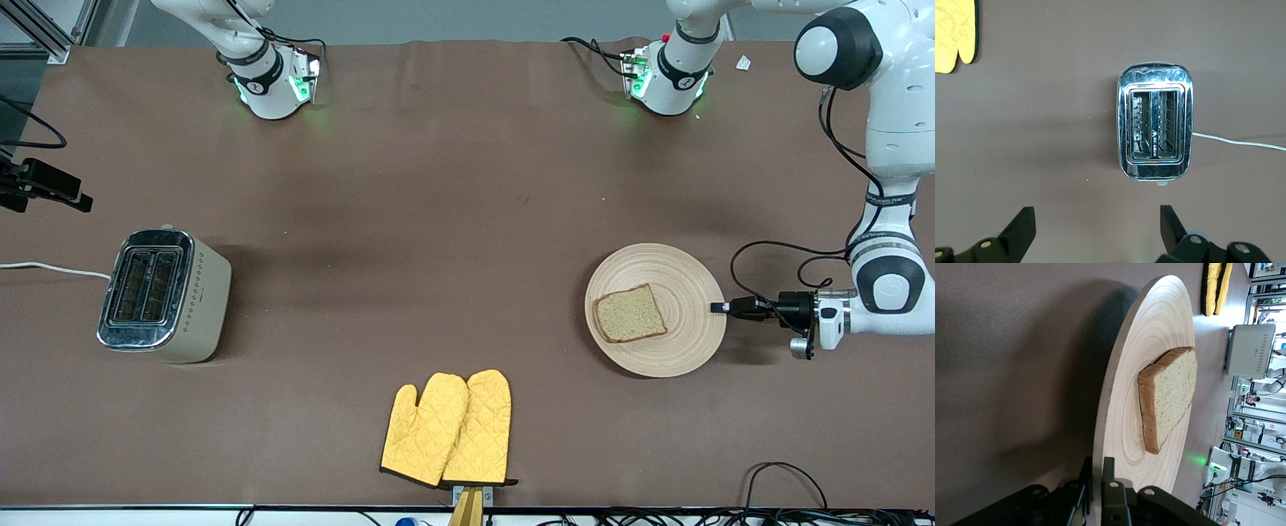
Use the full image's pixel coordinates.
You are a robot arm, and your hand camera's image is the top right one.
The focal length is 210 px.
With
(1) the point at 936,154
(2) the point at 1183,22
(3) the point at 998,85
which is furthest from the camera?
(1) the point at 936,154

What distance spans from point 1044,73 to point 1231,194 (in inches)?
25.96

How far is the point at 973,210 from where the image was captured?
688mm

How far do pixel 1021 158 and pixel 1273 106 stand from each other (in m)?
0.744

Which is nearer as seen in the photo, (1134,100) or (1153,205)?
(1134,100)

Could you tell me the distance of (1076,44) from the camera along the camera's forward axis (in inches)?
22.90

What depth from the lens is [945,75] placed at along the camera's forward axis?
61.9 cm

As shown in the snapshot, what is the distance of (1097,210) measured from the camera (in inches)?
26.15

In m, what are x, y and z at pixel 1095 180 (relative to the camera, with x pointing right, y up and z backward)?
(-0.050, -0.145, -0.647)

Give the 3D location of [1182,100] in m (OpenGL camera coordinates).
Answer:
(0.141, 0.064, -0.423)

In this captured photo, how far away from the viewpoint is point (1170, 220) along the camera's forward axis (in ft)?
0.413

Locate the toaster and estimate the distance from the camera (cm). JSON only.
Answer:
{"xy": [1154, 122], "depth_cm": 44.3}

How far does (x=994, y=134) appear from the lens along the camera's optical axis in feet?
2.098

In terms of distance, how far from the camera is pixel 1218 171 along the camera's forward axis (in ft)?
2.043

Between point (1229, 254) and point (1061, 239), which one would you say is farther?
point (1061, 239)

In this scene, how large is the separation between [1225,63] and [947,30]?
77.4cm

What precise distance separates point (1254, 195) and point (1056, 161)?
0.605m

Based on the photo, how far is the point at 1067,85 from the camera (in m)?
0.602
